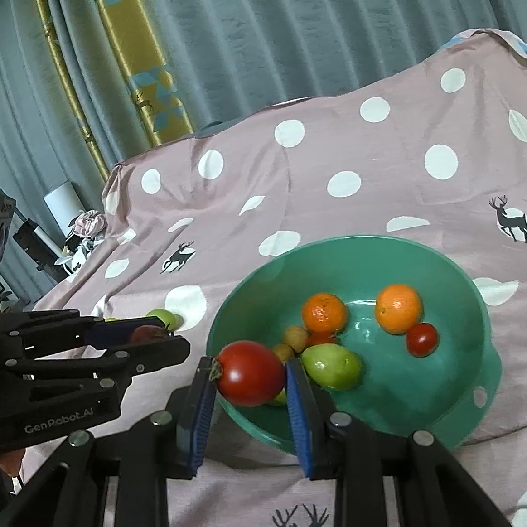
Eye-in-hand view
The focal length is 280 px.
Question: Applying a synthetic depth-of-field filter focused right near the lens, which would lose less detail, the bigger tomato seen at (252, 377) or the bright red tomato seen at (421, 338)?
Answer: the bigger tomato

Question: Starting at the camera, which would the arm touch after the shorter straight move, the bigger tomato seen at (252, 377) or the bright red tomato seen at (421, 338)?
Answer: the bigger tomato

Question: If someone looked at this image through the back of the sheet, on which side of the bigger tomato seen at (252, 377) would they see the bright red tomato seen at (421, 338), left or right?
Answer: left

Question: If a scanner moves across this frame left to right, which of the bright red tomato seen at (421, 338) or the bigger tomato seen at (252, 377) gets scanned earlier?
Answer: the bigger tomato

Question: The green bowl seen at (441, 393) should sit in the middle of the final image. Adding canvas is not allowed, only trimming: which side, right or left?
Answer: left

